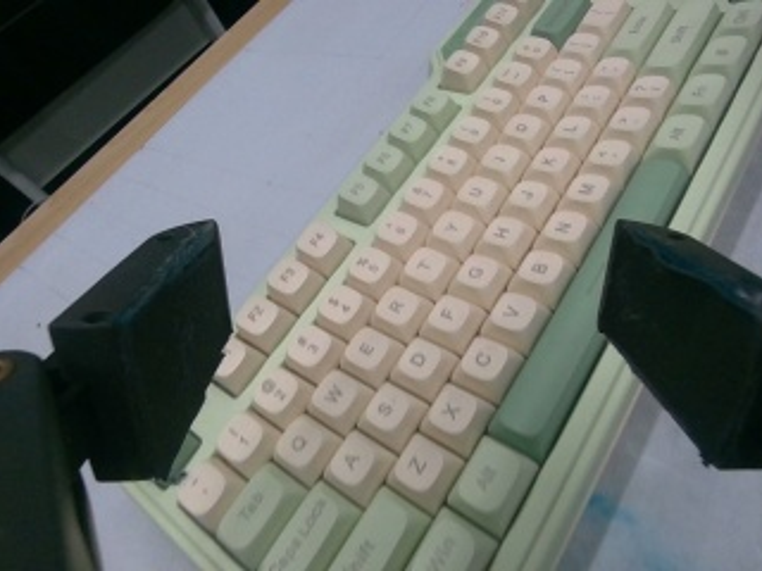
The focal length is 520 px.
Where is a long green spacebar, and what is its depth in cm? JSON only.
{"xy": [536, 405], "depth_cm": 14.9}
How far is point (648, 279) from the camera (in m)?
0.090
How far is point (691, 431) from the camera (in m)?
0.082
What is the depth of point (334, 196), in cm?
22.7
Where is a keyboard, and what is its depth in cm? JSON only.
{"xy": [401, 441], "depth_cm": 15.8}
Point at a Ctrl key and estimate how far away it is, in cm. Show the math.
Location: (267, 503)
Edges: (236, 500), (280, 529)
Apparent size = sqrt((280 - 236)^2 + (529 - 500)^2) = 53 px
Real size ≈ 1.6 cm
Distance = focal length * real size / apparent size = 520 * 1.6 / 53 = 15.7 cm
